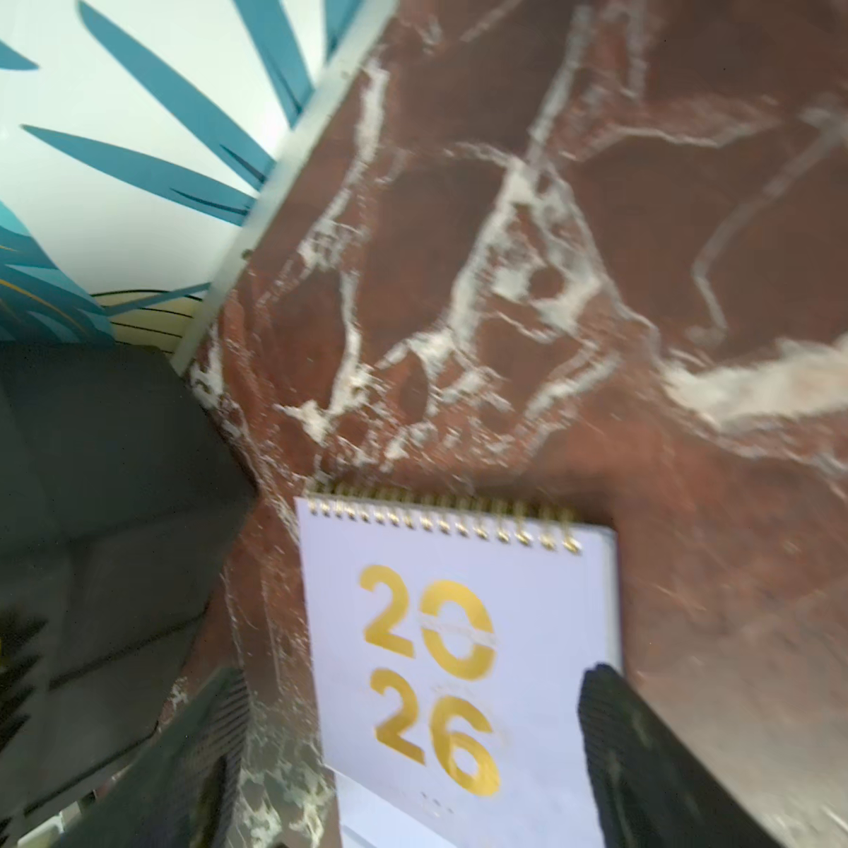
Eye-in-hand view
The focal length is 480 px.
forward reach from the fingertips to the calendar at column 462, row 608 (millimeters) = 73
the calendar at column 462, row 608 lateral displacement relative to the gripper (millimeters) = right: 19
